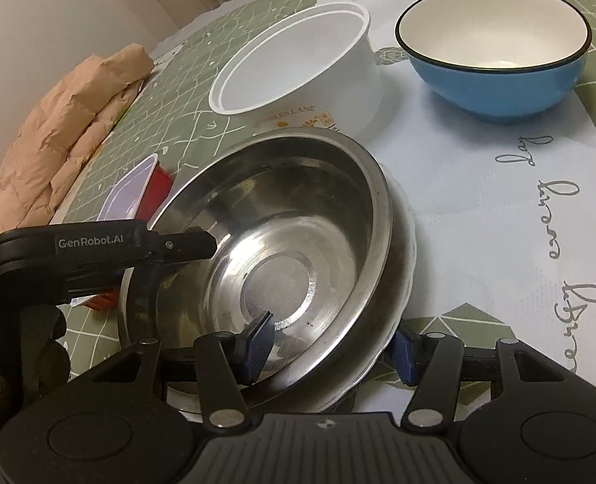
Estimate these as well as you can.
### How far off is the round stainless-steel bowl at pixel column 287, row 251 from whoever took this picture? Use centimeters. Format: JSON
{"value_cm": 19}

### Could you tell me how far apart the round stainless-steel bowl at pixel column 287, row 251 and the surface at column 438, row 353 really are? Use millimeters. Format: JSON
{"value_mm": 118}

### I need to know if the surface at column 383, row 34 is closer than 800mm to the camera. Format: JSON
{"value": true}

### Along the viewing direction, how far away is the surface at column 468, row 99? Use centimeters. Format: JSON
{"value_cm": 18}

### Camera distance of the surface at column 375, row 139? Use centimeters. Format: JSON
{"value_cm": 24}

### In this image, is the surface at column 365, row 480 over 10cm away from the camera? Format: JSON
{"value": false}

